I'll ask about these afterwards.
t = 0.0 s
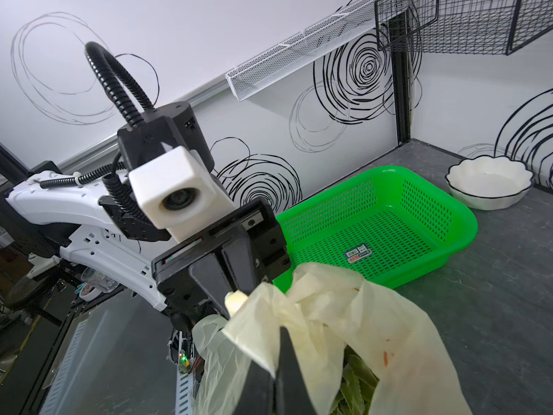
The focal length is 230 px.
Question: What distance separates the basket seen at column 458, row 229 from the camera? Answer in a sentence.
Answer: It's 16.1 inches away.

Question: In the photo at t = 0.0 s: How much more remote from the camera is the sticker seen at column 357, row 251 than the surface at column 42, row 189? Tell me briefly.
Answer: About 9.5 inches.

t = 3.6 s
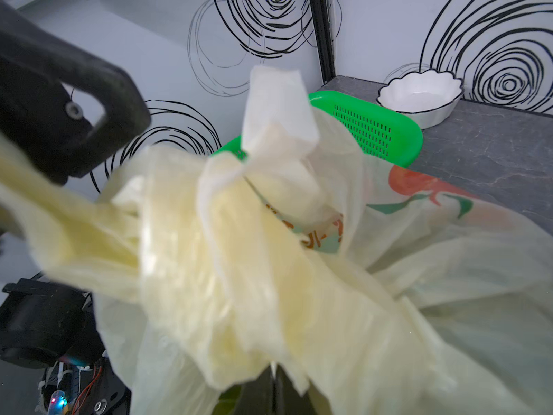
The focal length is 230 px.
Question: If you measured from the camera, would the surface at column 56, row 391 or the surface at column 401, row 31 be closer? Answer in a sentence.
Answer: The surface at column 56, row 391 is closest.

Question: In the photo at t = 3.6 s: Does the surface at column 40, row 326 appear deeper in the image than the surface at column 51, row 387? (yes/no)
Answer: No

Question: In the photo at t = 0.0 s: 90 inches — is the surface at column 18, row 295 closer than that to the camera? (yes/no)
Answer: Yes

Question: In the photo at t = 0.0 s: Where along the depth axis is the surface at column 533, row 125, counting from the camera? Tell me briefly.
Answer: Close to 19.2 inches.

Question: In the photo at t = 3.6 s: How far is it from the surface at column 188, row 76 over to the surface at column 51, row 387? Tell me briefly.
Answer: Somewhere around 23.3 inches.

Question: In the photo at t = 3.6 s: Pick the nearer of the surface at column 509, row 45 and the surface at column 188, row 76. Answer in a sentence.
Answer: That would be the surface at column 509, row 45.

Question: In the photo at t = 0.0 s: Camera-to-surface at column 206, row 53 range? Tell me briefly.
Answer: Close to 21.6 inches.

